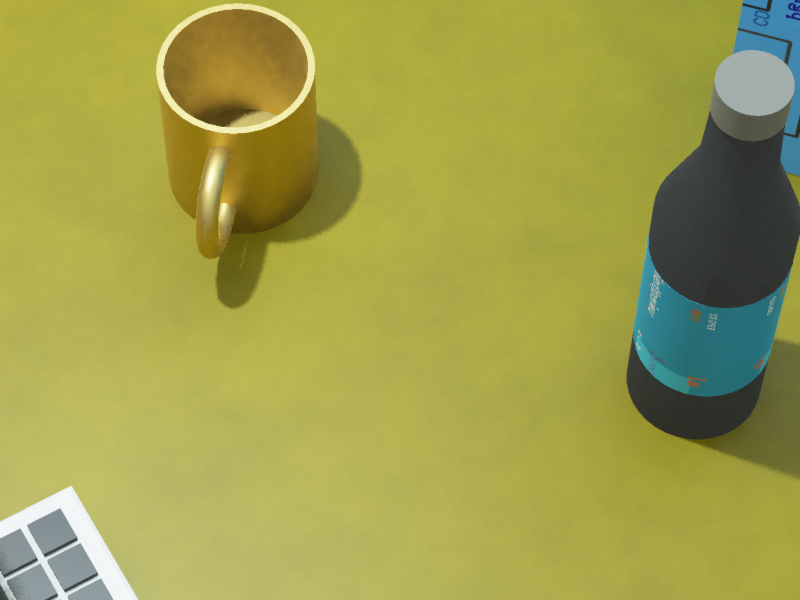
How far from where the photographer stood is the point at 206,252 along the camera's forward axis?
1209mm

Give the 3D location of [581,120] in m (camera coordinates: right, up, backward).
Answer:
(0.086, 0.085, -1.296)

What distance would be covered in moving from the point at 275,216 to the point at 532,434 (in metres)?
0.158

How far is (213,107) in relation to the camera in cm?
128.6

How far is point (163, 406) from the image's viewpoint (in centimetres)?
121.7

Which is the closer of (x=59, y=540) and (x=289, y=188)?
(x=59, y=540)

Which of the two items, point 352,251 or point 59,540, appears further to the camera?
point 352,251

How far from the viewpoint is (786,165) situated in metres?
1.277

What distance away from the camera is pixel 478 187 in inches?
50.27

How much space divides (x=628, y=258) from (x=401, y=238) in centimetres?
10.5

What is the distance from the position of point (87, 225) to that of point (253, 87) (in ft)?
0.330

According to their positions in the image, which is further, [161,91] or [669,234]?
[161,91]

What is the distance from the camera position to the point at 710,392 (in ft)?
3.848

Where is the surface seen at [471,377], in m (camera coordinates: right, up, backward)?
(0.032, -0.035, -1.226)

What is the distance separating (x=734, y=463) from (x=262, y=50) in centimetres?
28.4

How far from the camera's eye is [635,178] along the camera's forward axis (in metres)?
1.280

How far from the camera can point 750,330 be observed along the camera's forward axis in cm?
113.3
